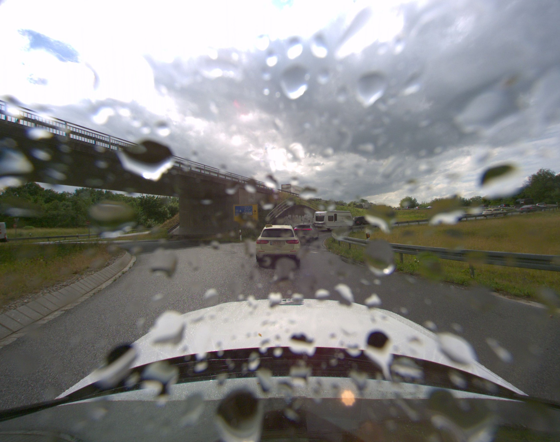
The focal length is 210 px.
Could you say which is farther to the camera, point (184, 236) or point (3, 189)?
point (3, 189)

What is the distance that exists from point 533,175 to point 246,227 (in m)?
94.3

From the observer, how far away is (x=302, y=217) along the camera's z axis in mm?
31394

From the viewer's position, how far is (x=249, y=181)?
2945cm

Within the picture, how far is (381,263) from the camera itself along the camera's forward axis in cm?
728

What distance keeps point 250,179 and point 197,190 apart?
840 centimetres

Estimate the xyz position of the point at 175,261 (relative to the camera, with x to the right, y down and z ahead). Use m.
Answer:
(-4.46, 1.70, 8.63)

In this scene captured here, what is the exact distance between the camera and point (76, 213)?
2015 inches

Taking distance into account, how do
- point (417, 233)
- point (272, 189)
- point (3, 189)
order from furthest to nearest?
1. point (3, 189)
2. point (272, 189)
3. point (417, 233)

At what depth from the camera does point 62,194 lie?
219 feet

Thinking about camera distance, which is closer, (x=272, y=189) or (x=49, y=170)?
(x=49, y=170)

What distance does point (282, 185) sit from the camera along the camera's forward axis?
4805 cm

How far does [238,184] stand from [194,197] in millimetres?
8136

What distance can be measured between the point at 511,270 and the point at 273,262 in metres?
7.55

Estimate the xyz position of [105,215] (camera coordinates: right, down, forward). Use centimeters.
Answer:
(-4464, -97, 5238)

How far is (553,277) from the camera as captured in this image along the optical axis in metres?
5.66

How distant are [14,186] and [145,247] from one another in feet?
316

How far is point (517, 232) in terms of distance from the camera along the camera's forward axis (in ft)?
64.1

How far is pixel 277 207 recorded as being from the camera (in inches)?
1170

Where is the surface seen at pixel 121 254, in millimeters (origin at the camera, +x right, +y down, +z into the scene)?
(-7185, 1506, 9245)

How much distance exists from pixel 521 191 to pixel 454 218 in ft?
207

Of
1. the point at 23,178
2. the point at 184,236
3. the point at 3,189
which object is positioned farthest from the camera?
the point at 3,189

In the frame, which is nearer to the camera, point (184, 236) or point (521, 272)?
point (521, 272)
